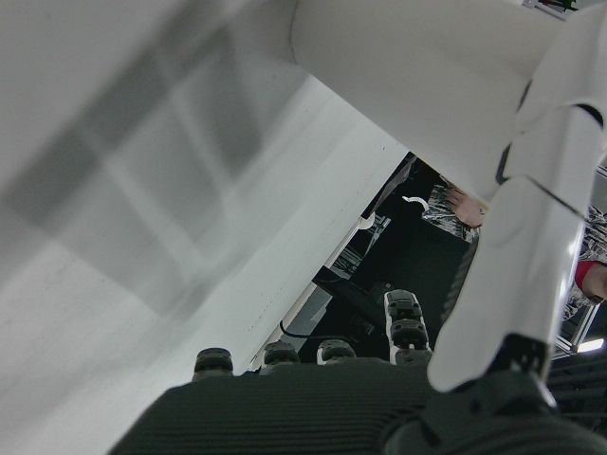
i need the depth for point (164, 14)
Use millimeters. roughly 116 millimeters
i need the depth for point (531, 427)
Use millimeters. roughly 61 millimeters
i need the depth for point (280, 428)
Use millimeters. roughly 79 millimeters
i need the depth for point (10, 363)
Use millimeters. roughly 148 millimeters
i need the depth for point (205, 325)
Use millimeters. roughly 313 millimeters
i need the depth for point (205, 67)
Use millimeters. roughly 144 millimeters
